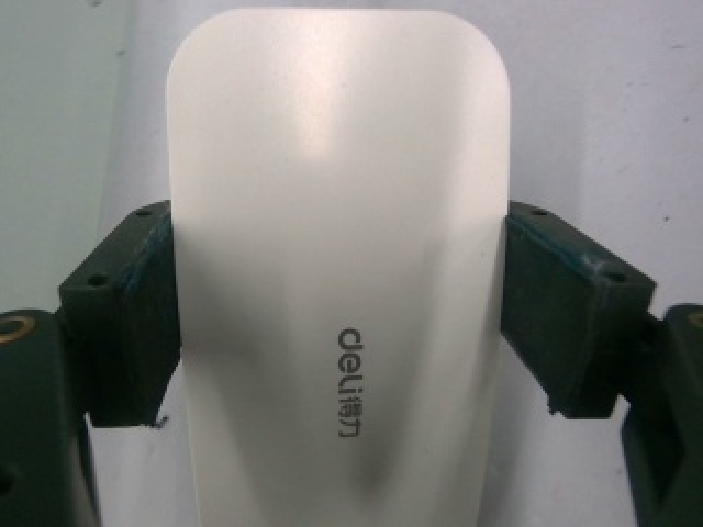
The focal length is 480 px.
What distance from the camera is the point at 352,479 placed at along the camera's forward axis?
0.102 metres

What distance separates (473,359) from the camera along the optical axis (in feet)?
0.333

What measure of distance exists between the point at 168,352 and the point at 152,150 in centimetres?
9.8

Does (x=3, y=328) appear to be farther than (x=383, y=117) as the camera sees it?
No

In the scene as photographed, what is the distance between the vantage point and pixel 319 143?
9.2 cm

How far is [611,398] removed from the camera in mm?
82

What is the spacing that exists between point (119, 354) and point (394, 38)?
0.077m

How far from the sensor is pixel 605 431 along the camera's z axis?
131mm

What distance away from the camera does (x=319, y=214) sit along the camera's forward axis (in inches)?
3.66

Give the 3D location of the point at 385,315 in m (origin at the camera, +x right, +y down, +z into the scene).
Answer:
(0.007, 0.010, 0.097)

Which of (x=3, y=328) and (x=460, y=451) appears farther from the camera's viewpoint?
(x=460, y=451)

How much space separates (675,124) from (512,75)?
0.152 feet

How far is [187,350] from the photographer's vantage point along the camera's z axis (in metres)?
0.094

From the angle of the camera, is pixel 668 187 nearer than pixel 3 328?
No

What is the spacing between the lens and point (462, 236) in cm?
9.9

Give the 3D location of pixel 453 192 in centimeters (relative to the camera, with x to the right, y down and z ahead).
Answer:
(2.0, -1.4, 9.7)

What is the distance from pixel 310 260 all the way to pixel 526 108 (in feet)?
0.294

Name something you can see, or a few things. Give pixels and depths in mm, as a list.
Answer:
- white rounded block (341, 273): 95 mm
